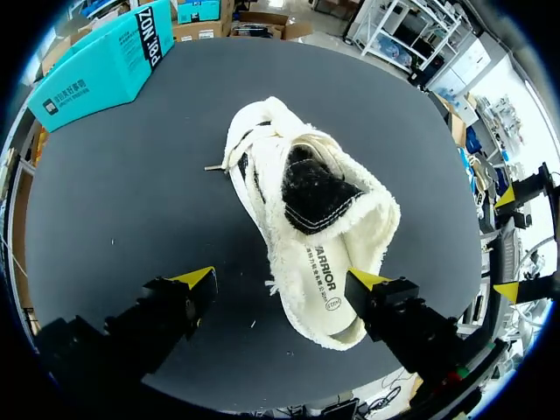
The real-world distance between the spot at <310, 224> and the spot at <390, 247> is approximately 7.2 inches.
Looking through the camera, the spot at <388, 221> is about 4.1 inches away.
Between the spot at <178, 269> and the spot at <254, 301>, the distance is 3.2 inches.
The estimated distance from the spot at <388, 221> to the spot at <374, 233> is 0.6 inches.
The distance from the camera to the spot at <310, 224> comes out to 3.6 inches.
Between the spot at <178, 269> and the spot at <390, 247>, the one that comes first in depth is the spot at <178, 269>.
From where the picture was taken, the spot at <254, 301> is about 6.4 inches away.
